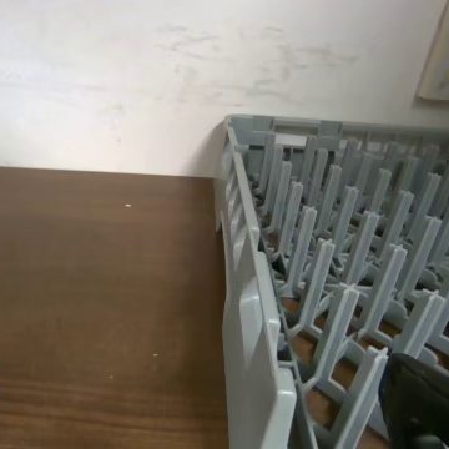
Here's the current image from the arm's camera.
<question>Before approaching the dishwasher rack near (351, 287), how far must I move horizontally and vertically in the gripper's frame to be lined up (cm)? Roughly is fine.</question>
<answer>right: 11 cm, then down: 7 cm</answer>
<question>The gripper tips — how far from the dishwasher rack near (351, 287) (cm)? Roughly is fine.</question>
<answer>19 cm</answer>
